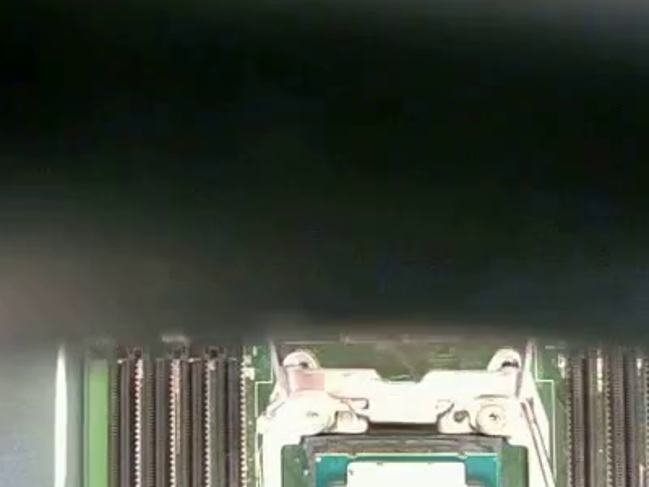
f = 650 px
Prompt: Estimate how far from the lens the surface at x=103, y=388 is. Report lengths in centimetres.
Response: 18.0

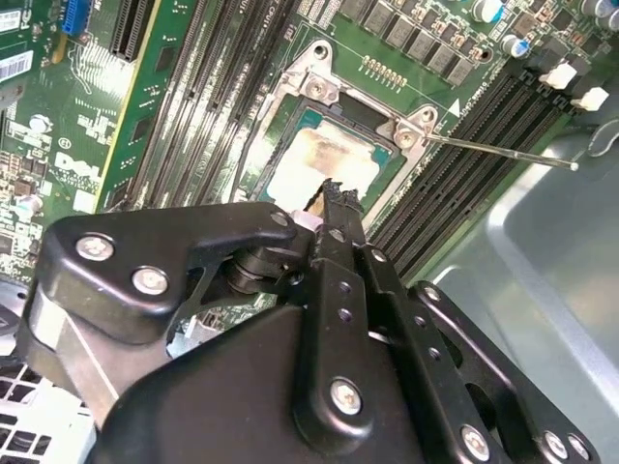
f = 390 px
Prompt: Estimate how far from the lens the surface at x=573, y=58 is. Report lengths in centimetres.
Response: 16.0

